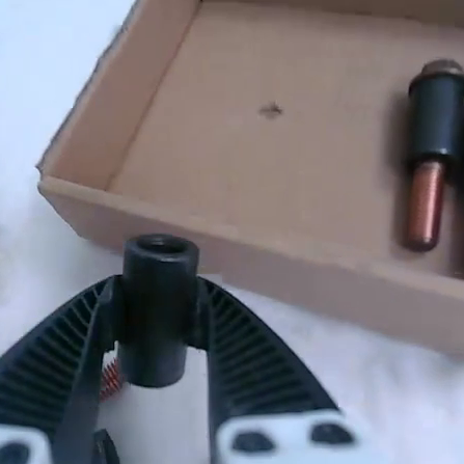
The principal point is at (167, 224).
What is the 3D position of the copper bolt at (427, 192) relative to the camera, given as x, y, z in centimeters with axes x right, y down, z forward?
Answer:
9.1, -1.1, 16.5
